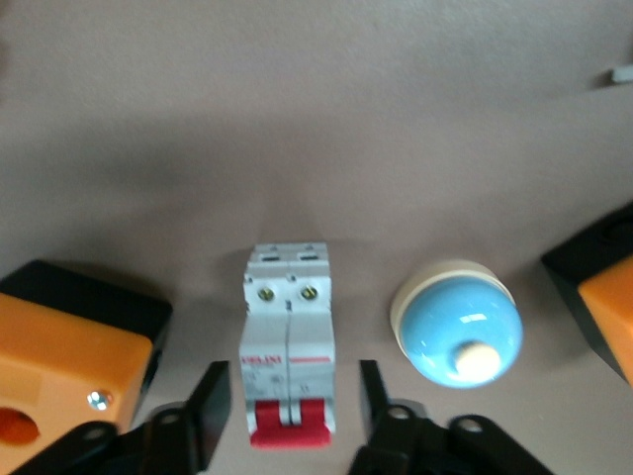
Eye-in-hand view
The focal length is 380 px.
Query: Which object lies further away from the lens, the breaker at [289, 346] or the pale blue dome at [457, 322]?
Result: The pale blue dome
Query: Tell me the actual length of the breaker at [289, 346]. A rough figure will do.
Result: 89 mm
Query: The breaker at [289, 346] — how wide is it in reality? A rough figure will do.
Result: 36 mm
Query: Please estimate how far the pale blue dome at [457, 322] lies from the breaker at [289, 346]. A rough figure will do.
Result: 78 mm
